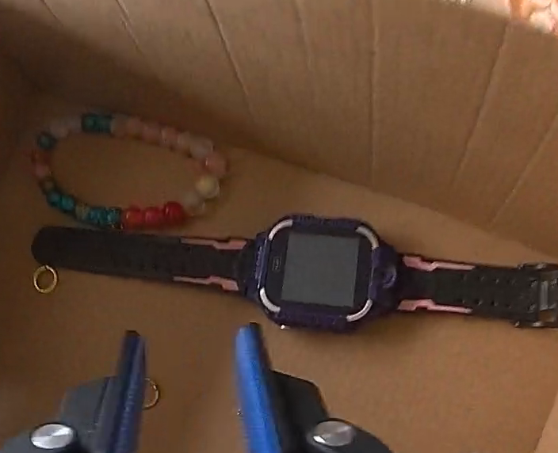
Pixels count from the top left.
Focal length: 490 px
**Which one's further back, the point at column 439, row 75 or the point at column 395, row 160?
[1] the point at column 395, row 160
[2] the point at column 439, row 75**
1

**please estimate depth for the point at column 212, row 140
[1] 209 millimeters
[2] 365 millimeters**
1

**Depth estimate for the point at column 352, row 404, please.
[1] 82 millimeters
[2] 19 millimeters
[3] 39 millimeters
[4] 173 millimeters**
4

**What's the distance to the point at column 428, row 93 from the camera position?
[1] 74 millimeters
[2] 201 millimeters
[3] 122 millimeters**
3

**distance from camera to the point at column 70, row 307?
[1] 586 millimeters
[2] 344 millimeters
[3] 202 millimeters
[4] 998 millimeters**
3

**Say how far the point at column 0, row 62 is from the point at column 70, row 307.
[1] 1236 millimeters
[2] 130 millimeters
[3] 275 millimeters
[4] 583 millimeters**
2

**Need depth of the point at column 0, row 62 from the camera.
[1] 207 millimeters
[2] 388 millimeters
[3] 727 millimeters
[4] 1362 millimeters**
1

